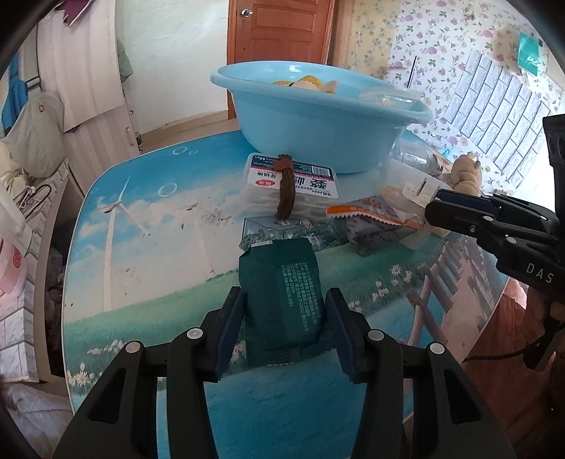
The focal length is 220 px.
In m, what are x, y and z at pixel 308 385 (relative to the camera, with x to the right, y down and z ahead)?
(0.013, 0.079, 0.095)

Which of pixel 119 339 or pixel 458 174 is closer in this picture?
pixel 119 339

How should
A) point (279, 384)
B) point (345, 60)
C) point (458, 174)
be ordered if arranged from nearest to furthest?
point (279, 384) → point (458, 174) → point (345, 60)

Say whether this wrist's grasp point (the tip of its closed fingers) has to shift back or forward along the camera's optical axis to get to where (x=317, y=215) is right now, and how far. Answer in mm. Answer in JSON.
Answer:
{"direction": "forward", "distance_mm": 30}

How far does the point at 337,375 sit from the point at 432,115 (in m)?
0.22

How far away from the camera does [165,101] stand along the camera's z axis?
1.09 meters

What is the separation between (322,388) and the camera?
94mm

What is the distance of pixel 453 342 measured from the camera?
10.7 centimetres

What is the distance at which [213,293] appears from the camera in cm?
12.6

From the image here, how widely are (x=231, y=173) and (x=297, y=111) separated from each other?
0.09 meters

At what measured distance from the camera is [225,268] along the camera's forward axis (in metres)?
0.14

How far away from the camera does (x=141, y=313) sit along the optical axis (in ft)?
0.36

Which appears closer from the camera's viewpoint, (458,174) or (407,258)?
(407,258)

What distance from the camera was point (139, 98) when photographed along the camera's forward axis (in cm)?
95.5

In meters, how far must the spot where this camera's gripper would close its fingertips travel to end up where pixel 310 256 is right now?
0.03

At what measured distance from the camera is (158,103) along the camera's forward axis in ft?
3.52

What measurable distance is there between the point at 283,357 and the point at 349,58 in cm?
200.0

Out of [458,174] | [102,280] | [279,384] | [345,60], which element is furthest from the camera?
[345,60]

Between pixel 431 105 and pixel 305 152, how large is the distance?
1440 mm

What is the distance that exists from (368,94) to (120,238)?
30.1 cm

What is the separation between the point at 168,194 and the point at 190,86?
1.44 meters

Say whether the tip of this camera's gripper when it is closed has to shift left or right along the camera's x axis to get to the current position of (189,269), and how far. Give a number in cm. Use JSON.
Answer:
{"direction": "left", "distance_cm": 6.3}

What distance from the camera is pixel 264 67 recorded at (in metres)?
0.24

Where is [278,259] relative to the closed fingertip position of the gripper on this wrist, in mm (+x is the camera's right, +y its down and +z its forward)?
(-3, -21, -1)

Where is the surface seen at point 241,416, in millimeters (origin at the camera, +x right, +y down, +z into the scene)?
(-22, 93, 81)

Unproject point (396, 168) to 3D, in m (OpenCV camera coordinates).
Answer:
(0.112, -0.066, 0.188)
